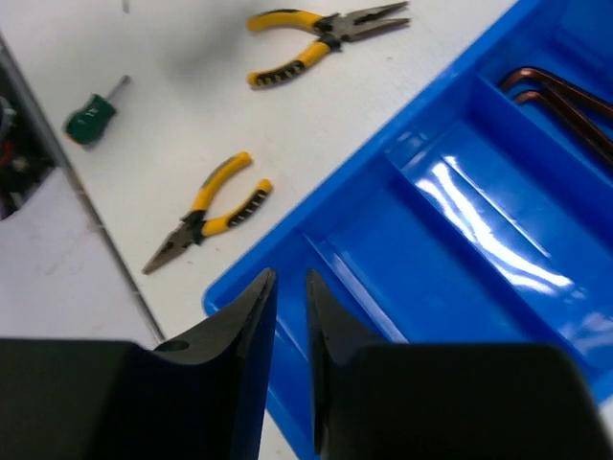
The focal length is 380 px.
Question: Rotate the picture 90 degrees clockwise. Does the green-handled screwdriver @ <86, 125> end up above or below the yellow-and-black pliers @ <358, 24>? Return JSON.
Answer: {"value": "above"}

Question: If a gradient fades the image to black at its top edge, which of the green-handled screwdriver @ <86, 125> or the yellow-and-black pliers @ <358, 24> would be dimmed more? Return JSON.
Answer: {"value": "the yellow-and-black pliers"}

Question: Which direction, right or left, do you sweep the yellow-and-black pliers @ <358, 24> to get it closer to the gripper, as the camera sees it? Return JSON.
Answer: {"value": "left"}

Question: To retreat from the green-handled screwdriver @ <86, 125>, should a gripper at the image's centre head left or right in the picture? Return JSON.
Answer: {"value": "right"}

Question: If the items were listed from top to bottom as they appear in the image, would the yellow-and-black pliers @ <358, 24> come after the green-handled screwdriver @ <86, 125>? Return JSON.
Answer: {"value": "no"}

